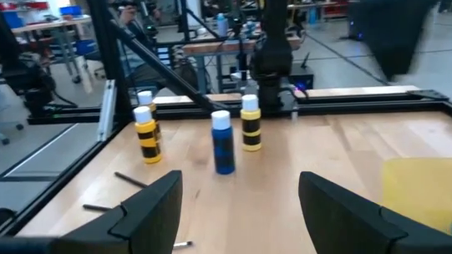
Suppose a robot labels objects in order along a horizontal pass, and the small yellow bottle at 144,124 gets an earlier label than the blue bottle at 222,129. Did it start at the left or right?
left
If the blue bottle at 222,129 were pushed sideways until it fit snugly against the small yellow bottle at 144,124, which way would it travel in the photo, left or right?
left
